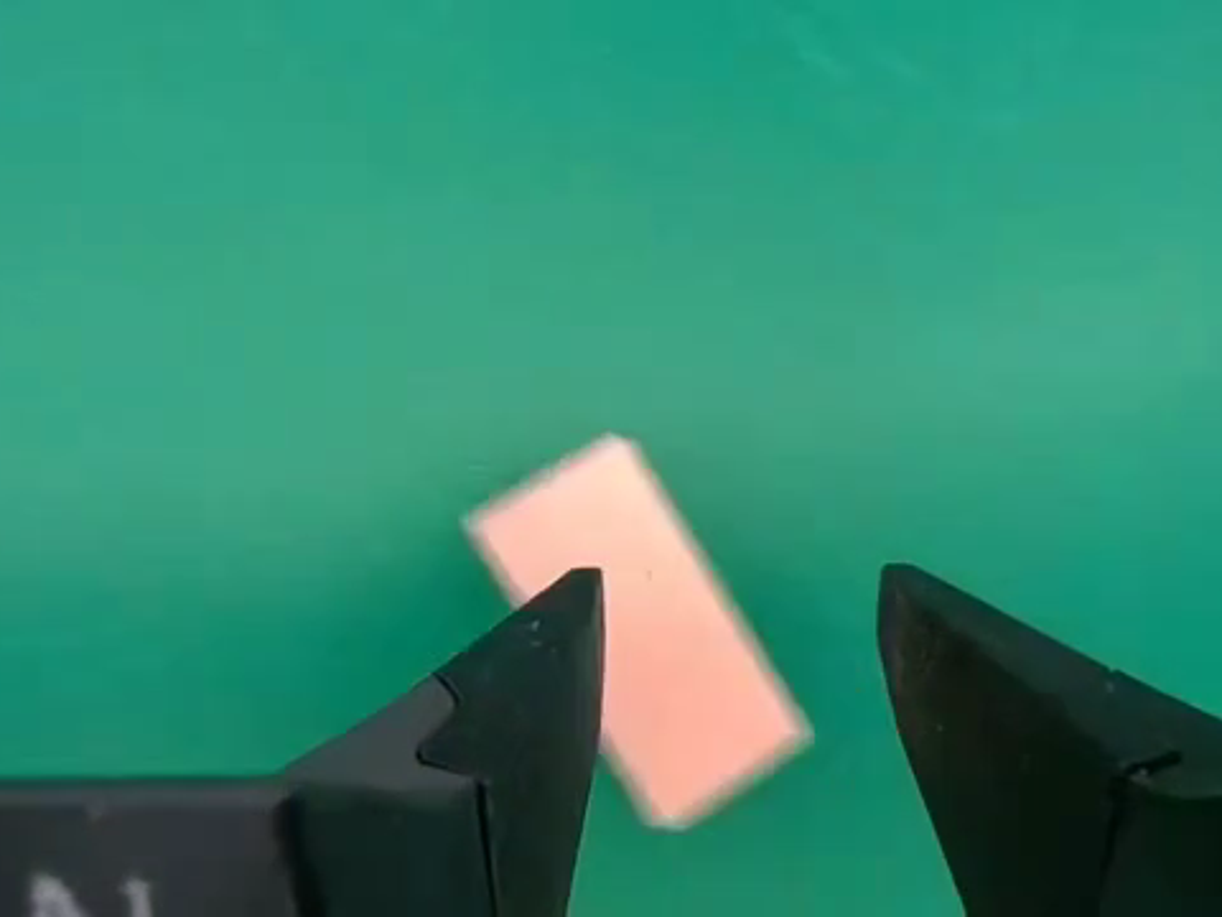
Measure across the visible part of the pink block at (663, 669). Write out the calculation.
Actual size: about 6.4 cm
Edges: (542, 472), (738, 791)
Size in pixels = sqrt((738 - 542)^2 + (791 - 472)^2) = 374 px
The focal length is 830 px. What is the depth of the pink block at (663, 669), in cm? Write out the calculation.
Distance = focal length * actual size / size in pixels = 830 * 6.4 / 374 = 14.2 cm
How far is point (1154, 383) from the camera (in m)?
0.184
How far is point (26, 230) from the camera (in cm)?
13.9
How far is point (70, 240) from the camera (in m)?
0.140
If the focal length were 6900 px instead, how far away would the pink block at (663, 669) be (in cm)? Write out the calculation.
Distance = focal length * actual size / size in pixels = 6900 * 6.4 / 374 = 118.1 cm
